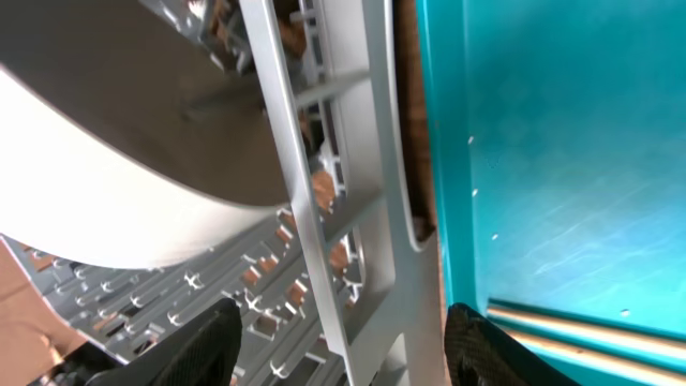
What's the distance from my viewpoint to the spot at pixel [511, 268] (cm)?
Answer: ~19.9 cm.
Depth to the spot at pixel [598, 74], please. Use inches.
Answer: ~5.5 in.
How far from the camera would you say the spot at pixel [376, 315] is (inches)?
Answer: ~6.5 in.
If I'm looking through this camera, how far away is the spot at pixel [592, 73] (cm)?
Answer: ~14.0 cm.
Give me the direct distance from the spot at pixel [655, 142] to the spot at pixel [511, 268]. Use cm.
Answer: ~9.2 cm.
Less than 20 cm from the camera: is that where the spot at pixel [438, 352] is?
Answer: Nope.
